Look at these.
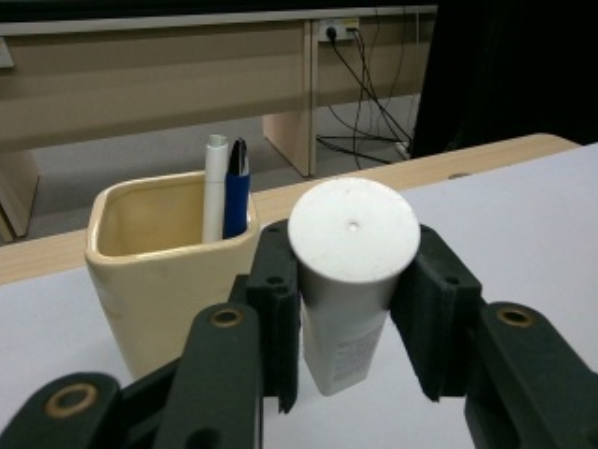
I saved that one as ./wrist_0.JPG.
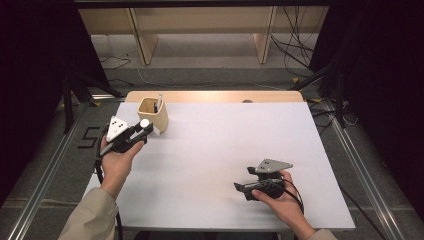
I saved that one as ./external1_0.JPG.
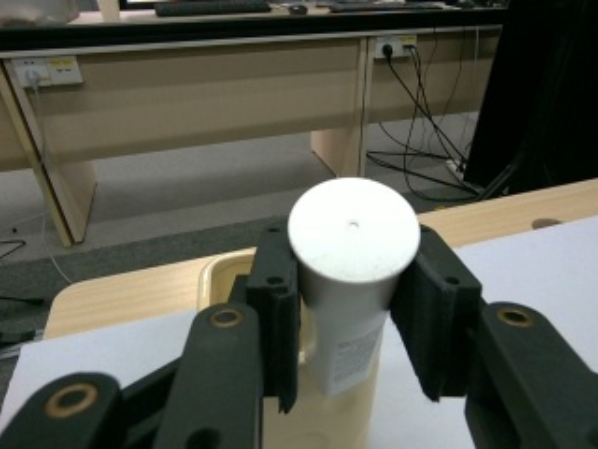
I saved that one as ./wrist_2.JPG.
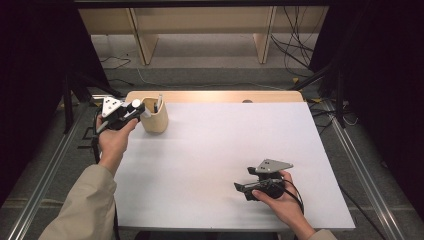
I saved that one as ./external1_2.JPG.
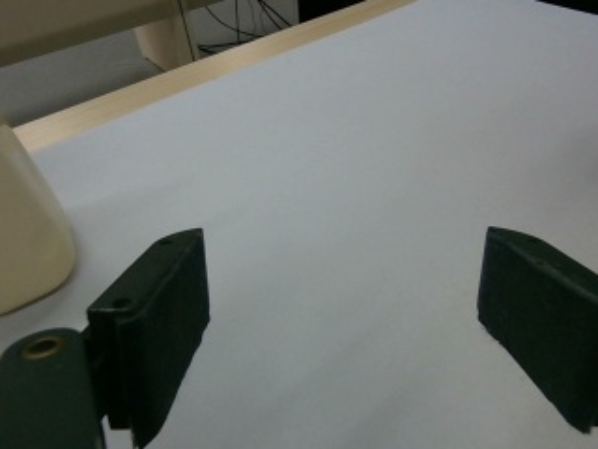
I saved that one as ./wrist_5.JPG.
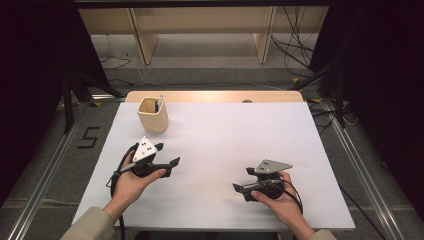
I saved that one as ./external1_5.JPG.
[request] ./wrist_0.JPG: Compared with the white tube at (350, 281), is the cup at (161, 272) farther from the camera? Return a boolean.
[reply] true
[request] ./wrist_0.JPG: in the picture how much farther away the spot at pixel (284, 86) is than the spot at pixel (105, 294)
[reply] roughly 1.45 m
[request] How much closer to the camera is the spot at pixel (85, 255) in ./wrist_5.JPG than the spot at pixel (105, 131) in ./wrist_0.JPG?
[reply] 1.24 m
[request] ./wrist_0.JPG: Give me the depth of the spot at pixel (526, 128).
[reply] roughly 1.31 m
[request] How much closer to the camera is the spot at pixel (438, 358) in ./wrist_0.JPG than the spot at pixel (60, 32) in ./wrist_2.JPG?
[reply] 0.85 m
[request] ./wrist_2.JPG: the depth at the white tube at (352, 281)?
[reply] roughly 0.08 m
